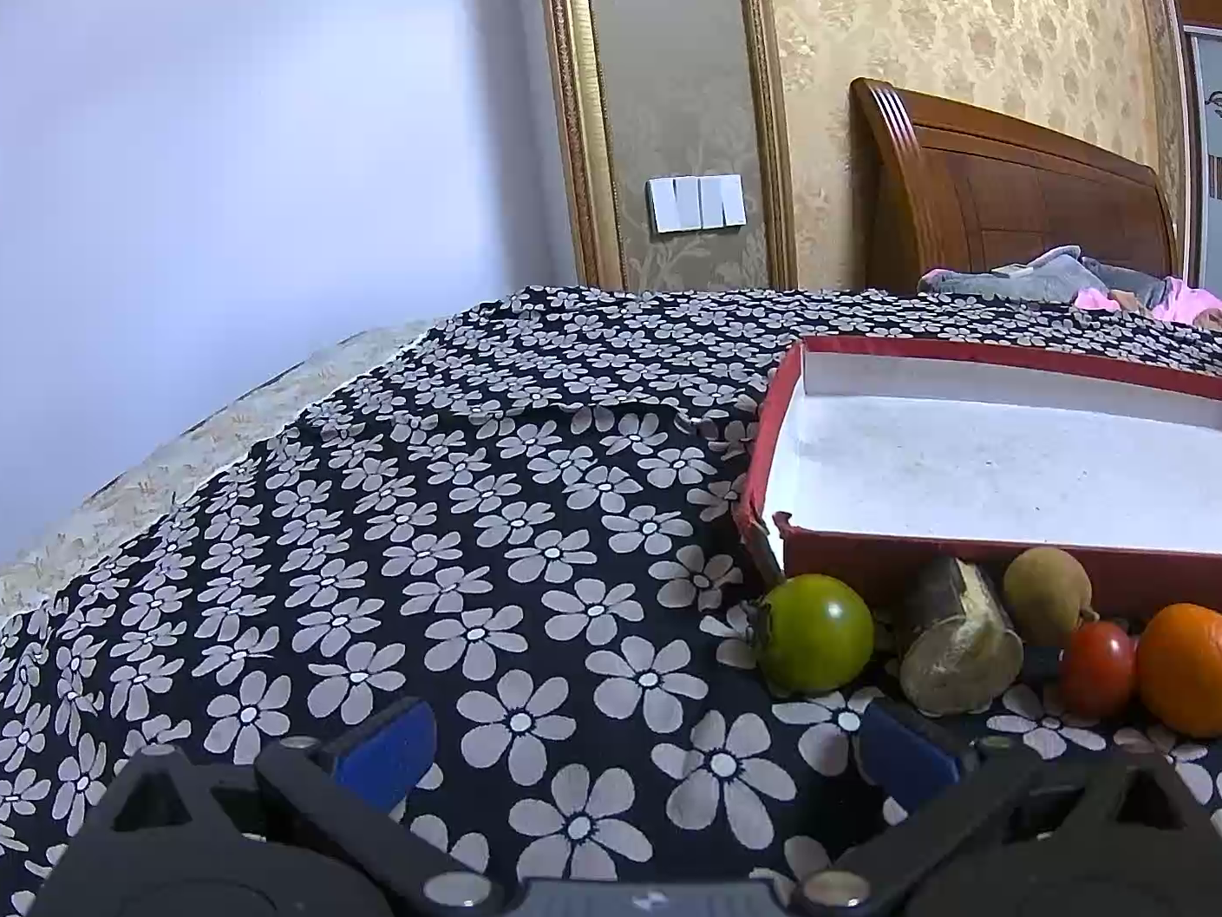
camera frame: the location of the small red tomato located at <1097, 671> relative to the brown kiwi located at <1044, 592>, as left/right, up/down, forward/back distances? Measure in cm.
right 1, down 2 and back 1
Is the width of the green tomato located at <815, 633> greater than 2.1 centimeters? Reply YES or NO.
YES.
In the wrist camera image, does the small red tomato located at <1097, 671> need to be moved right or left to be at the green tomato located at <815, 633>?
left
